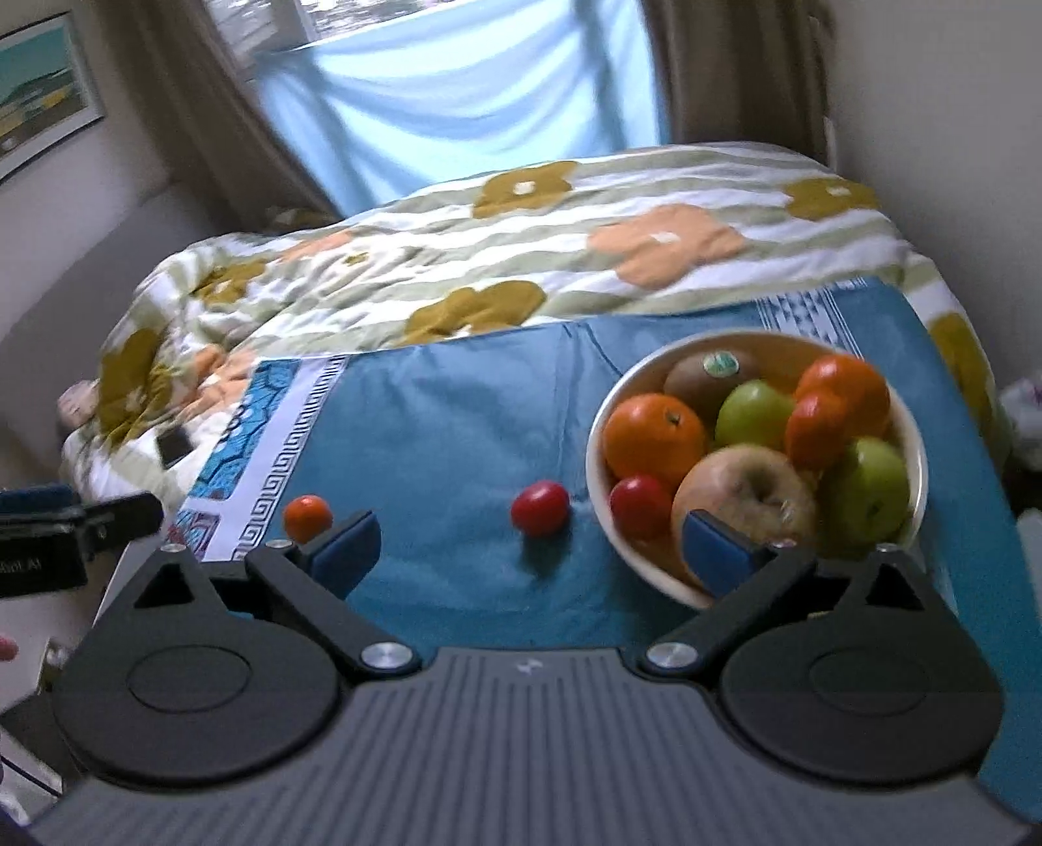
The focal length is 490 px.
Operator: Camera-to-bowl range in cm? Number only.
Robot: 26.4
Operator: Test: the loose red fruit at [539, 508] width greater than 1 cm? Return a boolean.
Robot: True
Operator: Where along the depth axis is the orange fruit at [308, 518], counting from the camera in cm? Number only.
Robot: 29.5
